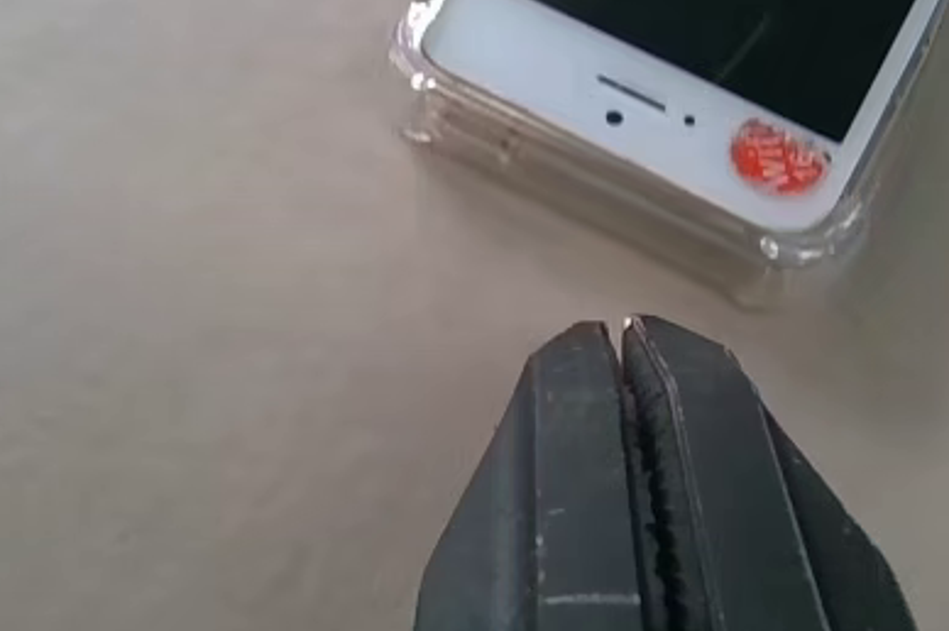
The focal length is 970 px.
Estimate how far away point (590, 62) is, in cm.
12.0
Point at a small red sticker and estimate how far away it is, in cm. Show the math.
Location: (776, 160)
Edges: (735, 140), (818, 182)
Size in pixels = √((818 − 735)² + (182 − 140)²) = 93 px
Physical size ≈ 1.1 cm
Depth = focal length × physical size ÷ size in pixels = 970 × 1.1 ÷ 93 = 11.5 cm
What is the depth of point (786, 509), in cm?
6.6
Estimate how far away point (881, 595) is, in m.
0.062
